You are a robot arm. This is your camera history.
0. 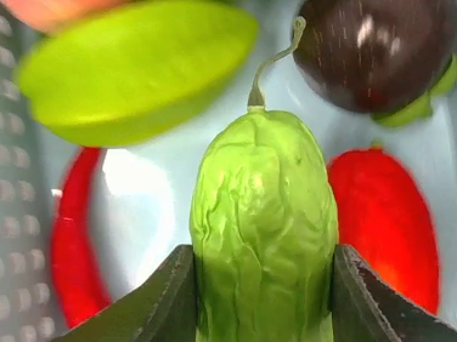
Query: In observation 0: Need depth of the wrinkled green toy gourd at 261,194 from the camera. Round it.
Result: Approximately 12cm.
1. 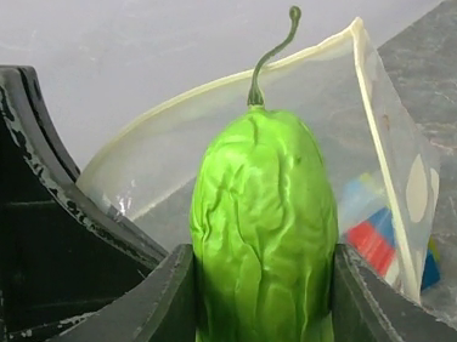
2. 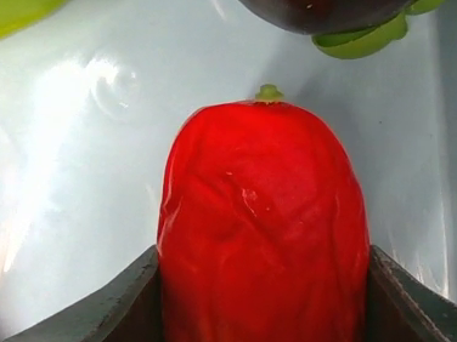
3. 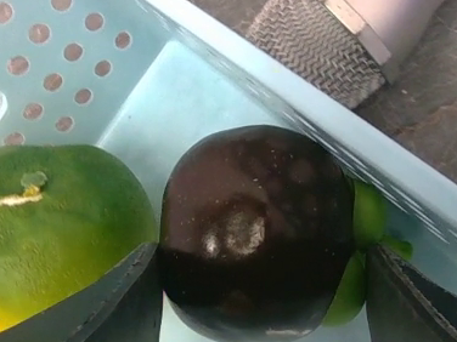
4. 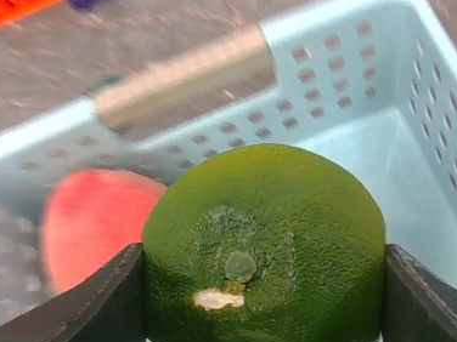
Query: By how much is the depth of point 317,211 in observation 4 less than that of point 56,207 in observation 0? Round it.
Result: 13cm.
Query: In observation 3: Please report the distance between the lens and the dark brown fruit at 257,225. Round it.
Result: Approximately 13cm.
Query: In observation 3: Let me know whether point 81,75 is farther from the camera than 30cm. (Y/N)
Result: N.
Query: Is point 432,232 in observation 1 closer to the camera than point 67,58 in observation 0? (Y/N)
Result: N.
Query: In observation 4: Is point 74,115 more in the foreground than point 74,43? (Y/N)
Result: Y.
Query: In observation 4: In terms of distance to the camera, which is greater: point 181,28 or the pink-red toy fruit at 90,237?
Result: Point 181,28.
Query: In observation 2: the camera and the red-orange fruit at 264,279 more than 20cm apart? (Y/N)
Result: N.
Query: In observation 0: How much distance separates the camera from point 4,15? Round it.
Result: Approximately 24cm.
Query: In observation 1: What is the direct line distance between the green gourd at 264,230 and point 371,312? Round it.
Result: Approximately 4cm.
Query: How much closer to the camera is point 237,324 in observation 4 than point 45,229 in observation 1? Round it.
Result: 4cm.
